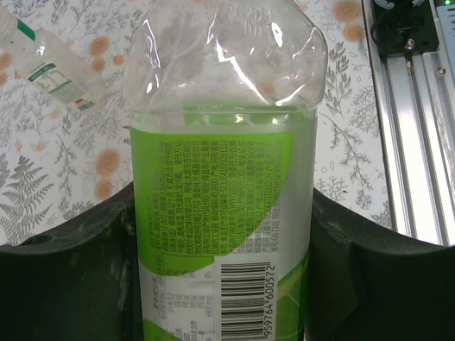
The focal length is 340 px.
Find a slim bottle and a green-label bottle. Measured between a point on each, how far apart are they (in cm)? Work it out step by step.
Slim bottle: at (34, 57), depth ≈ 41.4 cm
Green-label bottle: at (222, 186), depth ≈ 8.0 cm
Gap in the image plane ≈ 25.4 cm
Depth gap = 41.4 - 8.0 = 33.4 cm
Distance = sqrt(gap in the image plane^2 + depth gap^2) = sqrt(25.4^2 + 33.4^2) = 42.0 cm
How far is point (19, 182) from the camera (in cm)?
52.1
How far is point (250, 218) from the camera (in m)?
0.08
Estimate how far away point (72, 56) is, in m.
0.47
